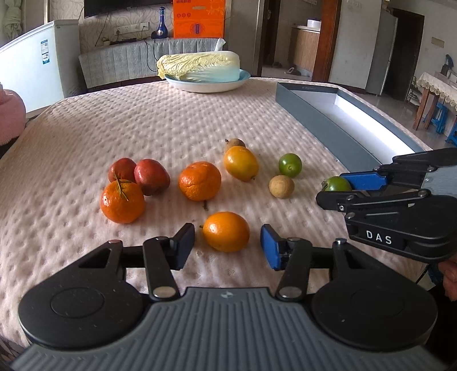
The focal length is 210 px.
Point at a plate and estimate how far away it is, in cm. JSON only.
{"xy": [207, 86], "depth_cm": 40.9}
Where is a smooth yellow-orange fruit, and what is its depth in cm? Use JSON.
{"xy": [241, 163], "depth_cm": 21.0}
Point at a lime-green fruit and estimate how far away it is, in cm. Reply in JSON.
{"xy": [290, 165], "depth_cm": 22.1}
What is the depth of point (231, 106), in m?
0.38
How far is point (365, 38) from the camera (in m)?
2.00
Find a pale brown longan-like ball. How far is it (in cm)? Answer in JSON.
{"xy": [281, 186], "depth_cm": 19.7}
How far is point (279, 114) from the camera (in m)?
0.37
